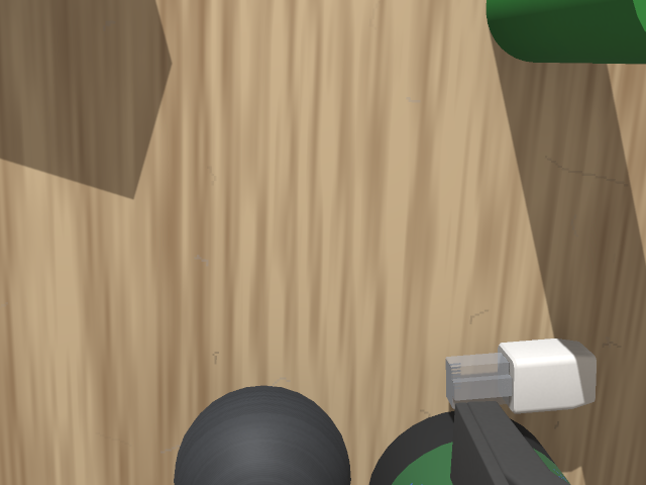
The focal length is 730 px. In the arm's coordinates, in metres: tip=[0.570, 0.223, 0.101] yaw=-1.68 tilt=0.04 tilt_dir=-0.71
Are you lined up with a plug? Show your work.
Plug: at (525, 376)
Spot straight below the gripper: (235, 324)
Offset right in the image ~ 0.074 m
Offset up in the image ~ -0.010 m
Image right, in the arm's axes = (cos(yaw), sin(yaw)) = (cos(-1.68), sin(-1.68)) = (-0.109, -0.994)
Image up, in the arm's axes = (-sin(yaw), cos(yaw)) = (0.994, -0.109)
Move = offset right * image right + offset up * image up = 0.074 * (-0.109, -0.994) + (-0.010) * (0.994, -0.109) = (-0.018, -0.072) m
New position = tip + move = (0.570, 0.223) + (-0.018, -0.072) = (0.552, 0.151) m
Distance to move = sqrt((-0.018)**2 + (-0.072)**2) = 0.074 m
Lined up (within 0.02 m)? 0.074 >= 0.02, so no
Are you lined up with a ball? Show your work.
Ball: at (262, 442)
Spot straight below the gripper: (235, 324)
Offset right in the image ~ 0.008 m
Offset up in the image ~ -0.014 m
Image right, in the arm's axes = (cos(yaw), sin(yaw)) = (cos(-1.68), sin(-1.68)) = (-0.109, -0.994)
Image up, in the arm's axes = (-sin(yaw), cos(yaw)) = (0.994, -0.109)
Move = offset right * image right + offset up * image up = 0.008 * (-0.109, -0.994) + (-0.014) * (0.994, -0.109) = (-0.015, -0.006) m
New position = tip + move = (0.570, 0.223) + (-0.015, -0.006) = (0.555, 0.217) m
Distance to move = sqrt((-0.015)**2 + (-0.006)**2) = 0.016 m
Lined up (within 0.02 m)? 0.016 < 0.02, so yes
